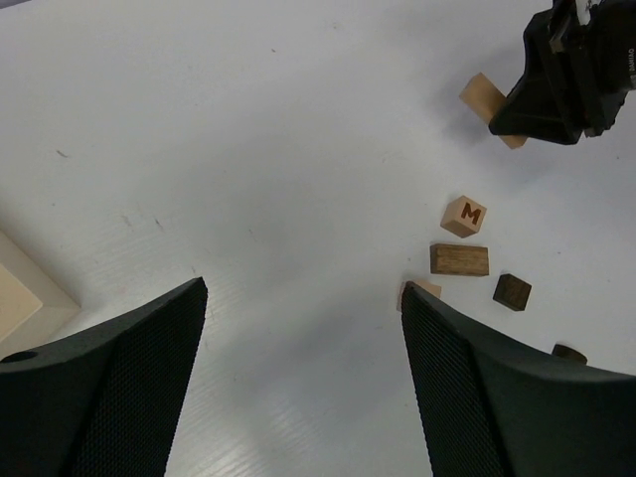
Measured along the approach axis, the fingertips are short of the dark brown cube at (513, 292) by 136 millimeters.
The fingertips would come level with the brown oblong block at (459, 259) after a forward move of 159 millimeters.
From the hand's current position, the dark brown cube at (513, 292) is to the right.
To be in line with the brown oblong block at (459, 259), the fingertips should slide 151 millimeters to the right.
